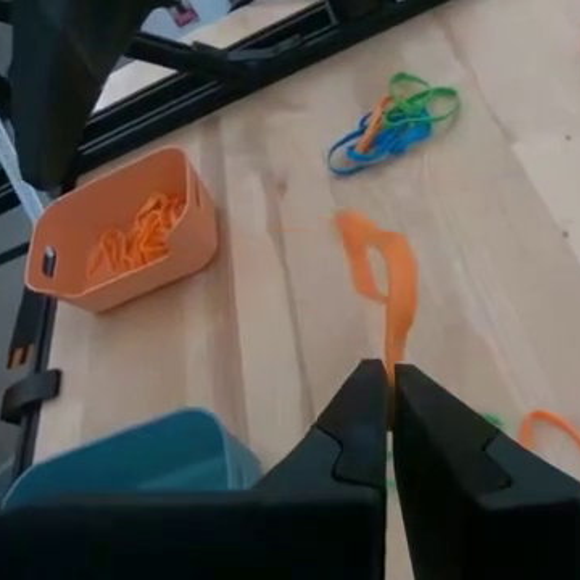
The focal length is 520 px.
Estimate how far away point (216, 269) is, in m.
0.43
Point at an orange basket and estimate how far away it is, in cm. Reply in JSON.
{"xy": [97, 208], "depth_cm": 46.9}
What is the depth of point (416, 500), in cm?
8.3
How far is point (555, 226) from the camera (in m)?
0.34
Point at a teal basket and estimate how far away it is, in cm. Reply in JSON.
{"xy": [176, 453], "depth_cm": 32.5}
